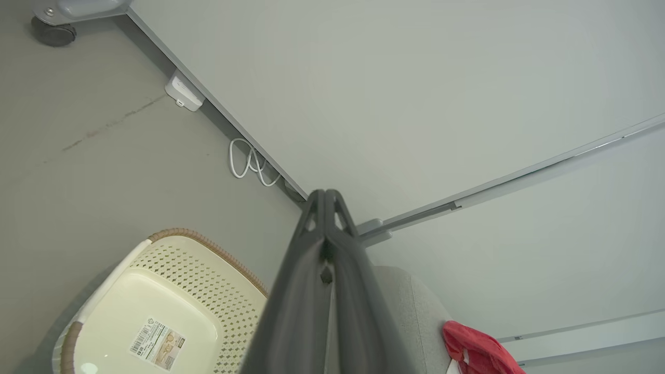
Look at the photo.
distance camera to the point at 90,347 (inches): 13.4
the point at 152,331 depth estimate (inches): 16.4
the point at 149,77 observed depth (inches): 25.0
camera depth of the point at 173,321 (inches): 17.7
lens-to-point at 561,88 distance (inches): 23.6
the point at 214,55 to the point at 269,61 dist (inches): 5.6
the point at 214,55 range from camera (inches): 24.6
